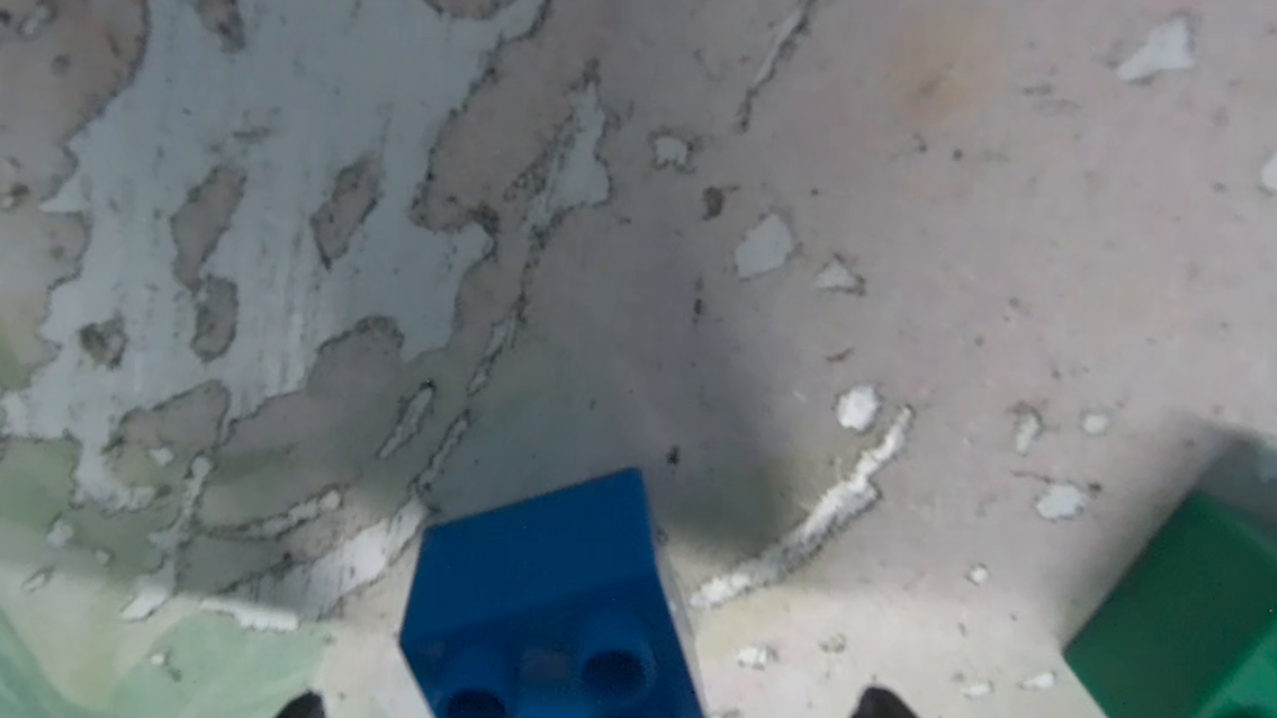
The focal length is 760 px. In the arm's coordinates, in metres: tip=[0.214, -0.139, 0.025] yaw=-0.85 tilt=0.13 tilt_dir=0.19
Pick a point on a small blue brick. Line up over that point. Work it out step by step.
Small blue brick: pixel (550, 638)
Going straight down, the gripper lands at: (590, 703)
Gap right in the picture ≈ -0.004 m
Gap up in the picture ≈ 0.013 m
Picture right, in the arm's axes = (cos(yaw), sin(yaw)) = (cos(-0.85), sin(-0.85)) = (0.660, -0.751)
Picture up, in the arm's axes = (-sin(yaw), cos(yaw)) = (0.751, 0.660)
Move = gap right × picture right + gap up × picture up = -0.004 × (0.660, -0.751) + 0.013 × (0.751, 0.660) = (0.007, 0.012) m
Goal = tip + move = (0.214, -0.139) + (0.007, 0.012) = (0.221, -0.127) m
Length of the move = √(0.007² + 0.012²) = 0.014 m
Lined up to begin with (within 0.02 m)? 0.014 < 0.02, so yes
